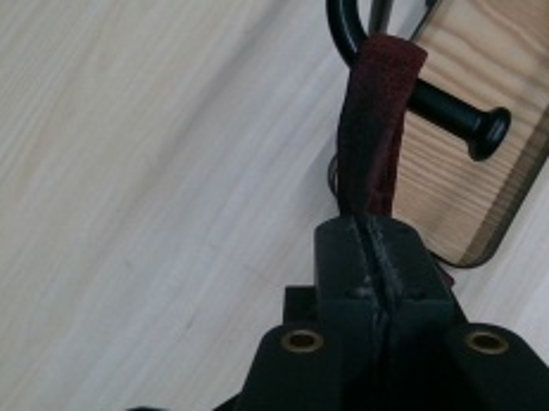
From the lens, the point at (29, 326) is about 32.0 cm away.
The range from the camera to the point at (533, 77) is 29.4 cm.
With the point at (516, 198) set to zero depth, the point at (162, 81) sits at 5.4 cm.
As far as I can tell, the point at (150, 274) is 31.4 cm from the camera.
The distance from the camera to the point at (169, 5) comes out to 34.7 cm.
The distance between the lens and the point at (1, 115) is 35.0 cm.
